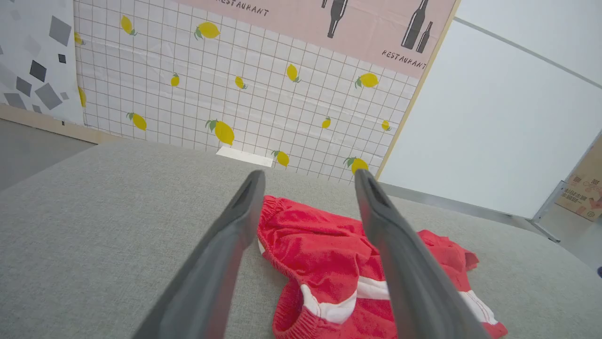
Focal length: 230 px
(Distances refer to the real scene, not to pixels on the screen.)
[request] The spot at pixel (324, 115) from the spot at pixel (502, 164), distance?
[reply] I'd say 100.5 centimeters.
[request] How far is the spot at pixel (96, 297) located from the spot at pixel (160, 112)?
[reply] Roughly 87.5 centimeters in a straight line.
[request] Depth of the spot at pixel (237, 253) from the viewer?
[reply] Roughly 7.7 centimeters from the viewpoint.
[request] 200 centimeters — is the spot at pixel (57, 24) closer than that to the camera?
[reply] yes
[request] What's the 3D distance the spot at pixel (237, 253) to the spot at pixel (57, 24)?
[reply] Somewhere around 119.0 centimeters.
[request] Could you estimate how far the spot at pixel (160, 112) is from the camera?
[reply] It's roughly 90.6 centimeters from the lens.
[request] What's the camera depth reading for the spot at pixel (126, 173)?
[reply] I'd estimate 33.5 centimeters.
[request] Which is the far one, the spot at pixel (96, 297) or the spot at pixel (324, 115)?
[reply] The spot at pixel (324, 115) is further away.
